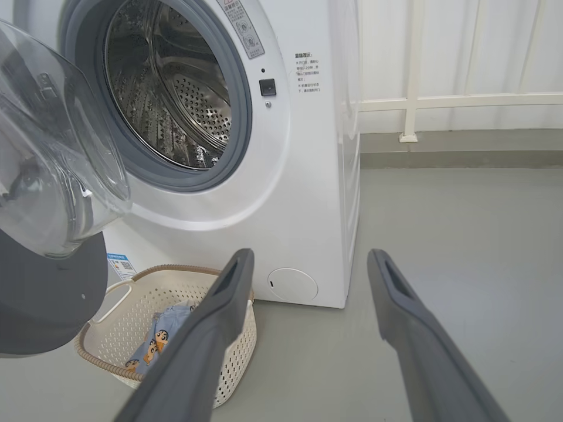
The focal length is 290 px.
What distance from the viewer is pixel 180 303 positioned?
0.61 meters

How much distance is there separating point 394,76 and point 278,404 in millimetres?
1049

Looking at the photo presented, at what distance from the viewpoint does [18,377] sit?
602mm

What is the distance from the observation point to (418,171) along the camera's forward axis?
102.3cm

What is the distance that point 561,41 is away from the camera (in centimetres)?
79.6

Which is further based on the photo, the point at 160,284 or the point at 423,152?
the point at 423,152

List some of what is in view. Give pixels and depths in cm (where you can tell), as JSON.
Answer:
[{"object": "door", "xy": [2, 305]}, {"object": "clothes", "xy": [160, 343]}, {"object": "basket", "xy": [173, 270], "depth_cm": 61.6}]

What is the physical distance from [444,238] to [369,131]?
1.982ft

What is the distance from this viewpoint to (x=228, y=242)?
55.6 cm

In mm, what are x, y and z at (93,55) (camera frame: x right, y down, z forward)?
(-310, -257, 481)

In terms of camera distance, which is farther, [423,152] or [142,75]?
[423,152]

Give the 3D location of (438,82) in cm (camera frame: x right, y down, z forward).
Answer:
(56.3, -46.1, 98.0)

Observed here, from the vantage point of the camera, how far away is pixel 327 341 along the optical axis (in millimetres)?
536

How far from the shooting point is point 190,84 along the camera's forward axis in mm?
703

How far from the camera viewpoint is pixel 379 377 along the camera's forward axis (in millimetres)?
462

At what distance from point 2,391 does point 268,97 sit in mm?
780

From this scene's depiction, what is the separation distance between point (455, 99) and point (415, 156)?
0.24 m

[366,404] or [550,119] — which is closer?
[366,404]
